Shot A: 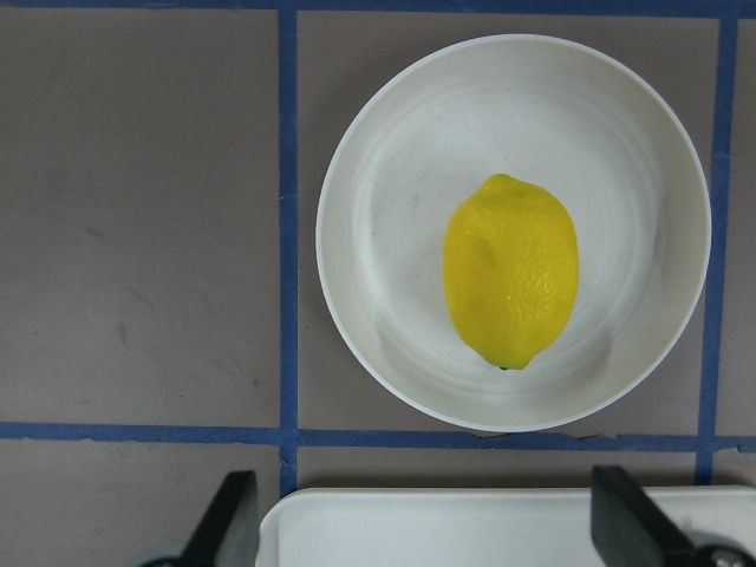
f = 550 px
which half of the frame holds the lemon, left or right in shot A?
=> right
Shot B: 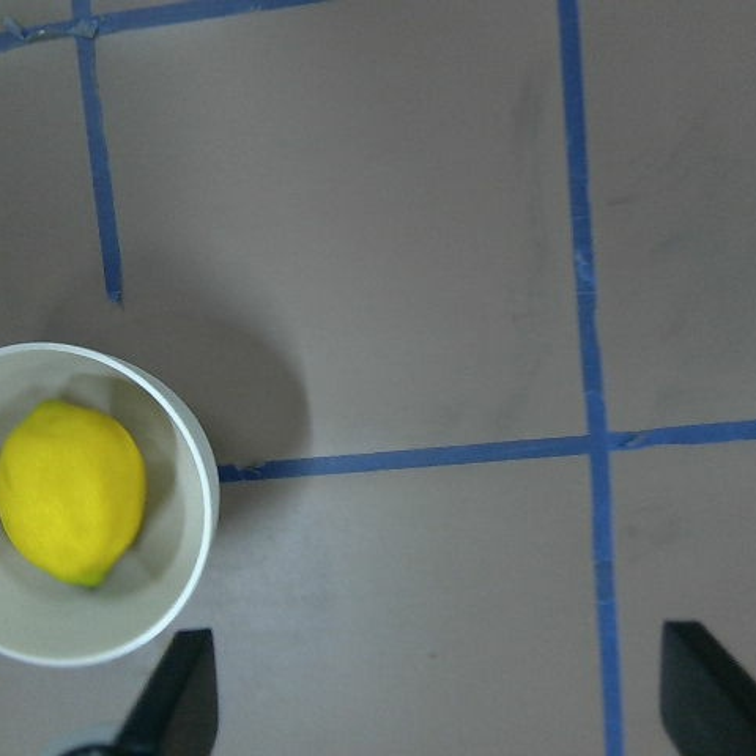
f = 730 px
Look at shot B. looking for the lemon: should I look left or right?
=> left
